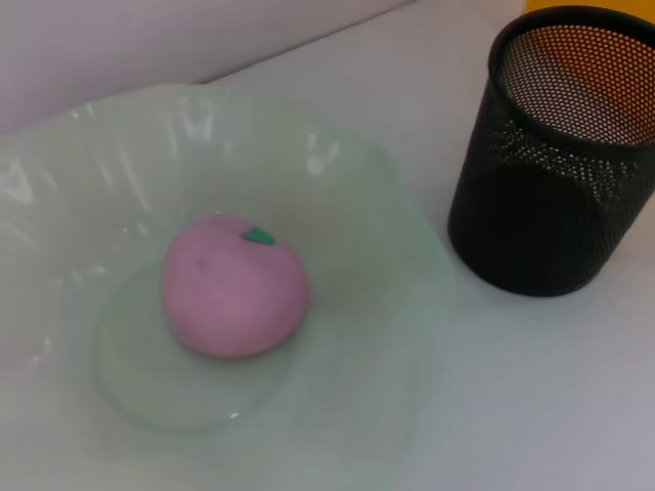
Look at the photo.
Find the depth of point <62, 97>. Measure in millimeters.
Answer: Maybe 346 millimeters.
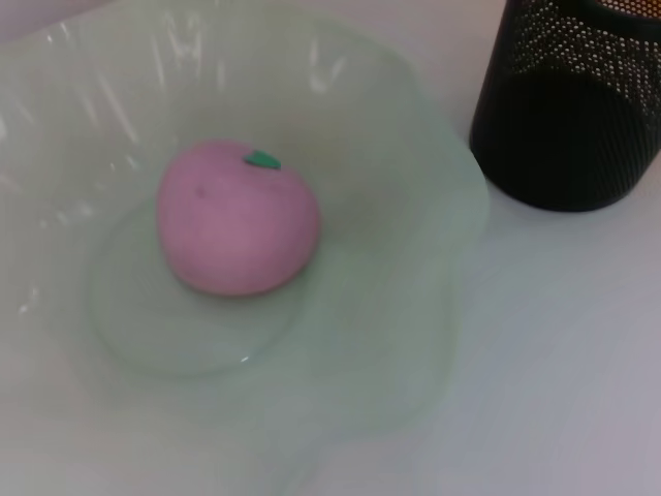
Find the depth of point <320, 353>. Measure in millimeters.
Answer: Maybe 245 millimeters.
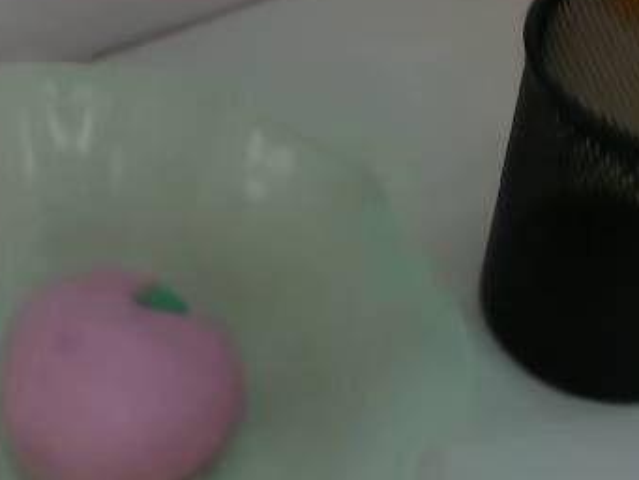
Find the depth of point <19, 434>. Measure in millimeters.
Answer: Maybe 295 millimeters.
